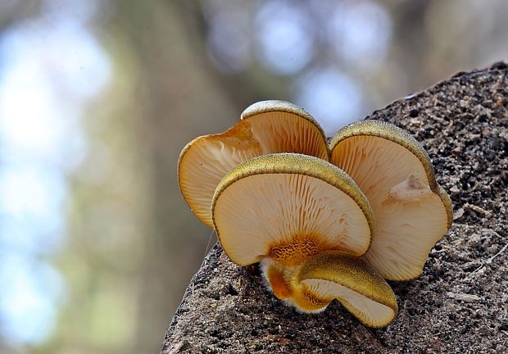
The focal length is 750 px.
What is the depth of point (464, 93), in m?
0.295
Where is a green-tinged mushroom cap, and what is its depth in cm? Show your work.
Position in the image: (394, 194)
Edges: (366, 120), (420, 273)
Size in the image = √((420 − 366)² + (273 − 120)²) = 162 px
Real size ≈ 5.0 cm
Distance from the camera = focal length × real size ÷ size in the image = 750 × 5.0 ÷ 162 = 23.1 cm
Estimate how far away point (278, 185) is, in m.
0.213
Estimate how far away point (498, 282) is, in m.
0.255
